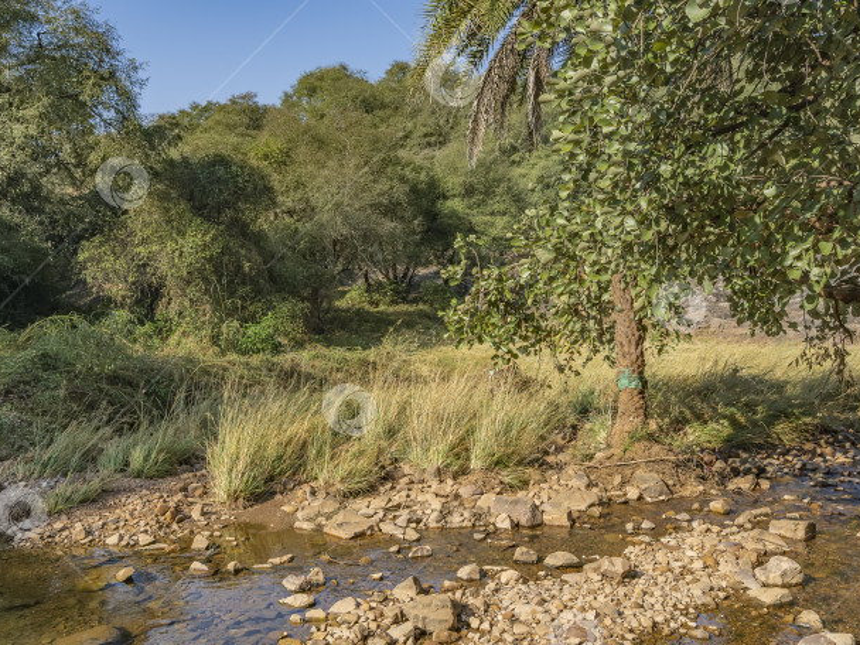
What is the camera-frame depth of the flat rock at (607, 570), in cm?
487.1
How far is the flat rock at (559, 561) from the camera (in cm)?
518.4
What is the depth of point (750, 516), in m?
6.08
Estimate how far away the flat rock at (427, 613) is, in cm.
426.2
